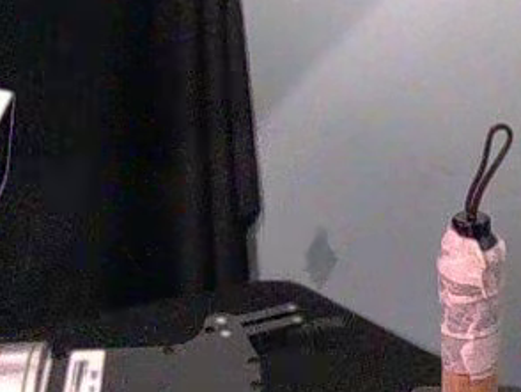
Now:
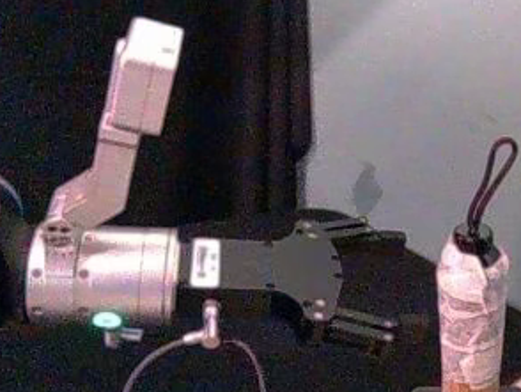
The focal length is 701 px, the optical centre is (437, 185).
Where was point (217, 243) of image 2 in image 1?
[100, 355]
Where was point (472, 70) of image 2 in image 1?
[424, 118]
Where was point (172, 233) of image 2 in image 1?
[37, 348]
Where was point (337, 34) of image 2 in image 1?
[281, 89]
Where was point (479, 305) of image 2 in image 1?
moved
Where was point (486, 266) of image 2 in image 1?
moved
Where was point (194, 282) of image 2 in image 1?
out of view
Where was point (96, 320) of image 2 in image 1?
out of view
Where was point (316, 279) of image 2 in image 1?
out of view
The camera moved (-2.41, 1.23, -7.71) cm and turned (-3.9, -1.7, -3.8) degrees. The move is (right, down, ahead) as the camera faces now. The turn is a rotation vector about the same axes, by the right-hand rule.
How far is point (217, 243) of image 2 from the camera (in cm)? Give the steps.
Match in image 1: (100, 355)
Lens distortion: small
Corrected for the turn = (100, 355) rotated by (3.9, 1.7, 3.8) degrees = (121, 282)
Disparity in x = 121 - 217 = -96 px
Pixels from centre = 121 - 437 = -316 px
Depth = (focal length * move right - pixels from centre * move ahead) / disparity = (701 * (-2.41) - (-316) * (-7.71)) / (-96) = (-1689.41 - 2436.36) / (-96) = -4125.77 / (-96) = 43.0 cm
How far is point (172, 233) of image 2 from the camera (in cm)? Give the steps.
Match in image 1: (37, 348)
Lens distortion: small
Corrected for the turn = (37, 348) rotated by (3.9, 1.7, 3.8) degrees = (61, 271)
Disparity in x = 61 - 172 = -111 px
Pixels from centre = 61 - 437 = -376 px
Depth = (focal length * move right - pixels from centre * move ahead) / disparity = (701 * (-2.41) - (-376) * (-7.71)) / (-111) = (-1689.41 - 2898.96) / (-111) = -4588.37 / (-111) = 41.3 cm
